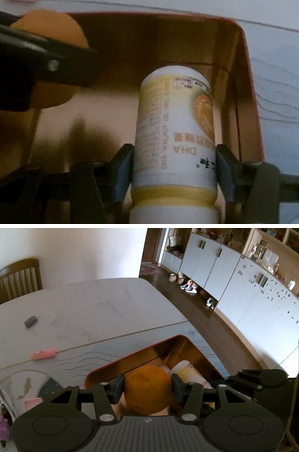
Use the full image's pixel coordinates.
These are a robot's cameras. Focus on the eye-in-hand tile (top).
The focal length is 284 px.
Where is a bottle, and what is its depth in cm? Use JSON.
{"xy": [174, 125], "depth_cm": 12.2}
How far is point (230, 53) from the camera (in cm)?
20.1
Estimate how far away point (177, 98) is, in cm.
13.2
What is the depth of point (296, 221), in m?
0.164
